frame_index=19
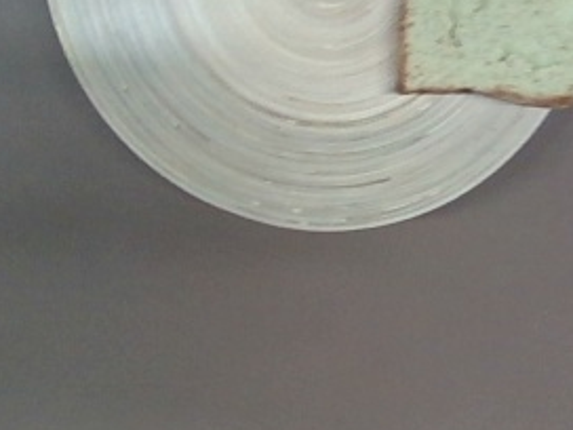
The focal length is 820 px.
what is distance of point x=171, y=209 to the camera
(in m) I'd say 0.546 m.
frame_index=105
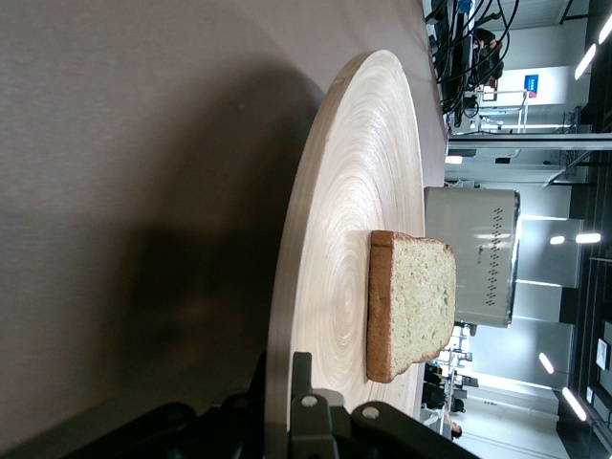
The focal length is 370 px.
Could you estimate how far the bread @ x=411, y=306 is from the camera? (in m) That's 0.299 m.
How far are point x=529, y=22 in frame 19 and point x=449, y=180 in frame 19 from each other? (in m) I'd say 0.104 m.
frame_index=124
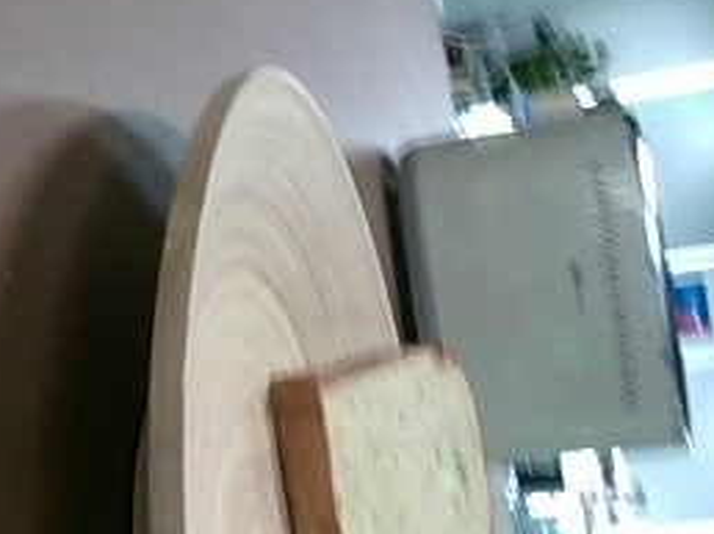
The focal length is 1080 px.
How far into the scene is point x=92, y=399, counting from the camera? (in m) Its depth is about 0.269 m.
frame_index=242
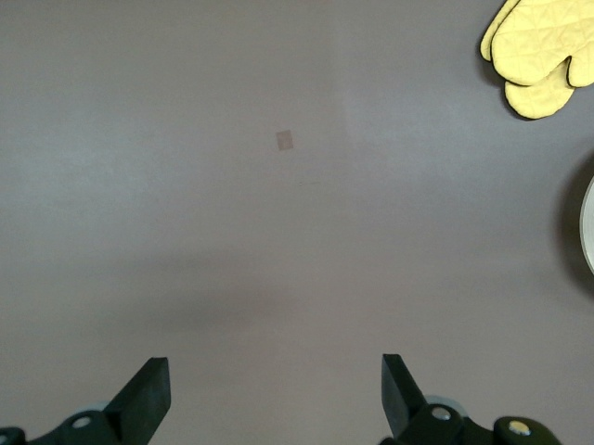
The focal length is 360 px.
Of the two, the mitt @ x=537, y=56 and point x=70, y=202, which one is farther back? point x=70, y=202
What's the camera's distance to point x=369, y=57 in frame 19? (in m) It's about 0.484 m away.
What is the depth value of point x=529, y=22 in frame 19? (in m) 0.420 m from the camera.
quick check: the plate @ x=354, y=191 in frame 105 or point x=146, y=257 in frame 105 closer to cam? point x=146, y=257 in frame 105
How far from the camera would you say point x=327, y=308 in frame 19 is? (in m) It's roughly 0.549 m from the lens.
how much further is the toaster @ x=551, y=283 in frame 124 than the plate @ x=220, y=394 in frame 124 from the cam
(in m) 0.470 m.
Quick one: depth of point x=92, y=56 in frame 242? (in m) Estimated at 0.577 m.
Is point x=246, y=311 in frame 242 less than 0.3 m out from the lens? No
